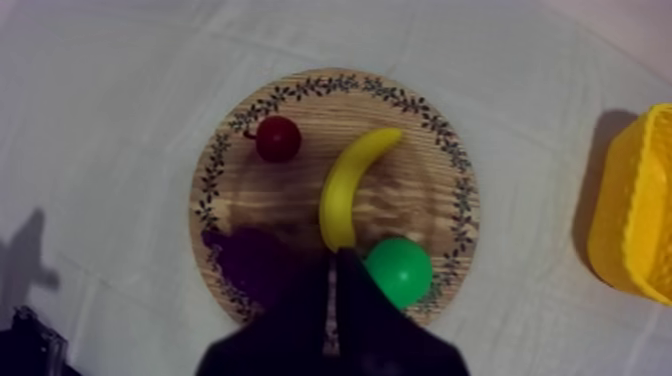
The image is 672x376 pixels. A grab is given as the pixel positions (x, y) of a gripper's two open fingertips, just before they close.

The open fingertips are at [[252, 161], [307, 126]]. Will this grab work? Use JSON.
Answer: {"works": true}

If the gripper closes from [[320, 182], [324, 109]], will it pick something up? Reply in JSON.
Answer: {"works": false, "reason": "misses"}

